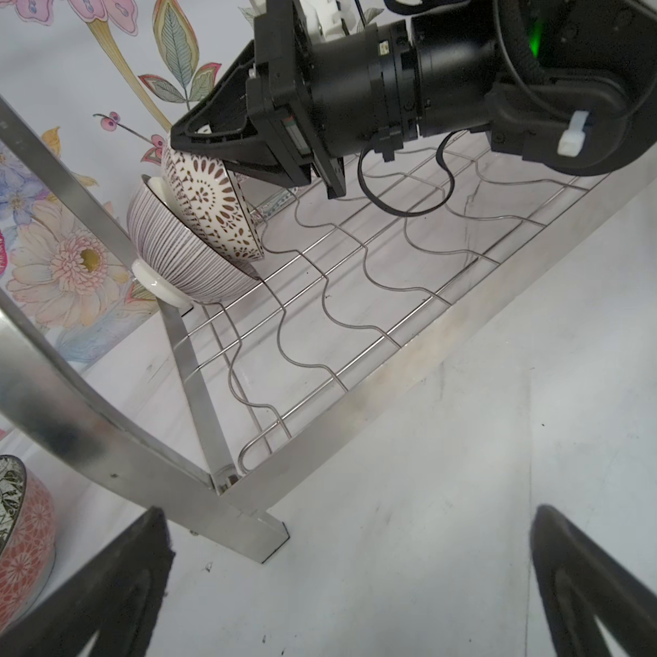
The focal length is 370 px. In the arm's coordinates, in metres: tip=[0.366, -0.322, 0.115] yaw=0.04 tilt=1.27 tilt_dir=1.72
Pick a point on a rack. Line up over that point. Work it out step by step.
Rack: pixel (400, 364)
Going straight down, the gripper lands at: (430, 609)
Offset right in the image ≈ 0.011 m (measured in the arm's xy plane; from this camera angle, the point appears left of the landing spot)
Offset up in the image ≈ 0.080 m
Image right, in the arm's axes = (cos(yaw), sin(yaw)) = (cos(0.04), sin(0.04)) = (0.999, 0.040)
Image up, in the arm's axes = (-sin(yaw), cos(yaw)) = (-0.040, 0.999)
Move = offset right · image right + offset up · image up = 0.011 · (0.999, 0.040) + 0.080 · (-0.040, 0.999) = (0.008, 0.080) m
New position = tip + move = (0.366, -0.322) + (0.008, 0.080) = (0.374, -0.242) m
Length of the move = √(0.008² + 0.080²) = 0.080 m
Lined up already (within 0.02 m)? 0.080 ≥ 0.02, so no
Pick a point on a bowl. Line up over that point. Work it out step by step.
Bowl: pixel (208, 207)
Going straight down, the gripper lands at: (430, 609)
Offset right in the image ≈ -0.096 m
Offset up in the image ≈ 0.199 m
Image right, in the arm's axes = (cos(yaw), sin(yaw)) = (cos(0.04), sin(0.04)) = (0.999, 0.040)
Image up, in the arm's axes = (-sin(yaw), cos(yaw)) = (-0.040, 0.999)
Move = offset right · image right + offset up · image up = -0.096 · (0.999, 0.040) + 0.199 · (-0.040, 0.999) = (-0.104, 0.195) m
New position = tip + move = (0.366, -0.322) + (-0.104, 0.195) = (0.262, -0.127) m
Length of the move = √((-0.104)² + 0.195²) = 0.221 m
Lined up already (within 0.02 m)? 0.221 ≥ 0.02, so no
